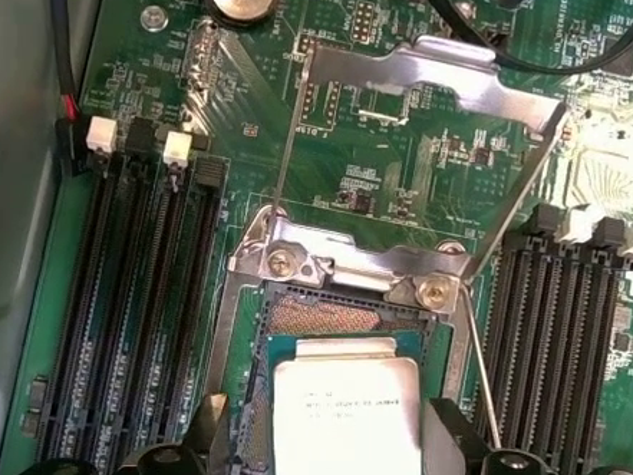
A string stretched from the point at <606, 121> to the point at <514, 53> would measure 4cm.
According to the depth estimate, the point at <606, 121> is 19cm from the camera.
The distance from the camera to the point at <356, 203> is 17cm.
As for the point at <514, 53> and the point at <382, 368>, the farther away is the point at <514, 53>.
